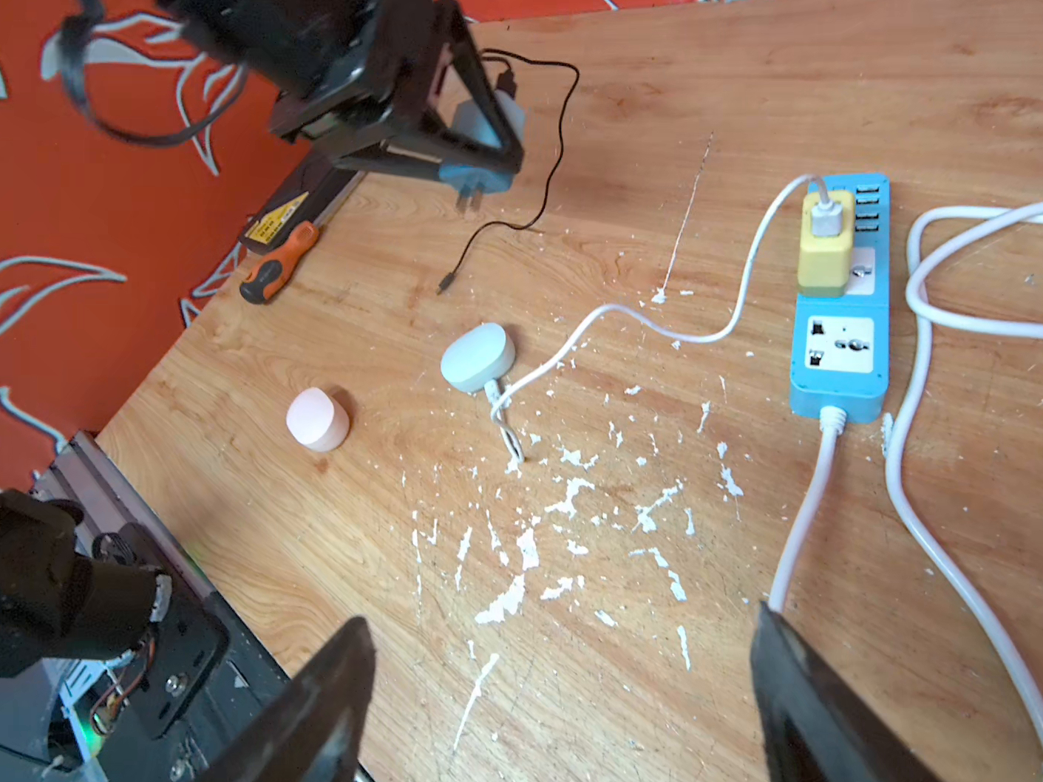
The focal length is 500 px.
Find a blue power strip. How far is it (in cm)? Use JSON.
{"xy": [840, 372], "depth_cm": 27.9}
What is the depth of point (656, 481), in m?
0.317
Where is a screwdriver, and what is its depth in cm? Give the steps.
Location: (273, 273)
Opposite edges: (249, 301), (313, 223)
Span in the image = sqrt((313 - 249)^2 + (301 - 223)^2) = 101 px
Actual span: about 11.2 cm
Depth = focal length * actual span / span in the image = 500 * 11.2 / 101 = 55.4 cm
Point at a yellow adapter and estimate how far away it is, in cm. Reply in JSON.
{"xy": [825, 251], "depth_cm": 27.1}
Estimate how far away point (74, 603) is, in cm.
34.1
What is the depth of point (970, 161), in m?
0.348
